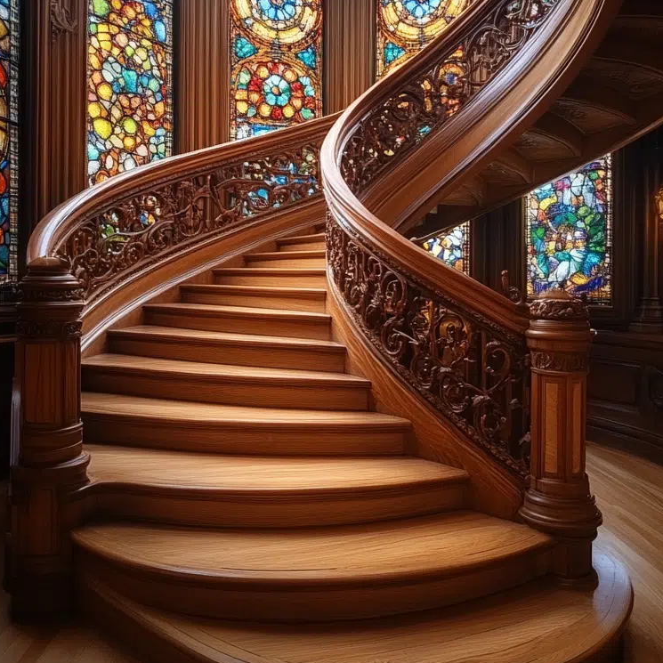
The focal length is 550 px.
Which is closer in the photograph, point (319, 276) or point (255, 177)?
point (319, 276)

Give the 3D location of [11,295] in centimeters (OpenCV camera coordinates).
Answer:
(-220, -26, 388)

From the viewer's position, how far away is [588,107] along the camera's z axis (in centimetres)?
380

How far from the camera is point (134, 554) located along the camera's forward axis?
77.1 inches

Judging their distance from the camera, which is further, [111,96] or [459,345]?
[111,96]

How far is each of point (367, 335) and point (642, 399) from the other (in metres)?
3.21

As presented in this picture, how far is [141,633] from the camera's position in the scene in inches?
74.5

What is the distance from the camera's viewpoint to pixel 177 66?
5.56 m

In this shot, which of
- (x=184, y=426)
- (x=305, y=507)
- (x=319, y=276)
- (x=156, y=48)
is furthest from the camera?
(x=156, y=48)

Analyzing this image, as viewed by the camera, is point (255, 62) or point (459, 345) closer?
point (459, 345)

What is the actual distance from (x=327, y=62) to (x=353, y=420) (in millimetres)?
5197

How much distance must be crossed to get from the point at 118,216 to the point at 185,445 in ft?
6.42

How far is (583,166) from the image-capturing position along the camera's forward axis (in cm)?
503

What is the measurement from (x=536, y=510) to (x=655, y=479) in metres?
2.53

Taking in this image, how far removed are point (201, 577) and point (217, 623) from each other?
0.16 meters

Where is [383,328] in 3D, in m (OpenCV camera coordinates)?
(0.25, -0.02, 2.66)

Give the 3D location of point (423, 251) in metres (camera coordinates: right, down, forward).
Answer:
(0.41, -0.36, 2.47)

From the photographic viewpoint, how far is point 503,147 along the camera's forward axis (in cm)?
361

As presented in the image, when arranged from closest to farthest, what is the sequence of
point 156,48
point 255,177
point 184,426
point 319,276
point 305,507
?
point 305,507
point 184,426
point 319,276
point 255,177
point 156,48

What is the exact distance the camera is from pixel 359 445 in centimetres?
248

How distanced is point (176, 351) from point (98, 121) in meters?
2.80

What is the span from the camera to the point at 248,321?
3.29 meters

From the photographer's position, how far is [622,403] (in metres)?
4.91
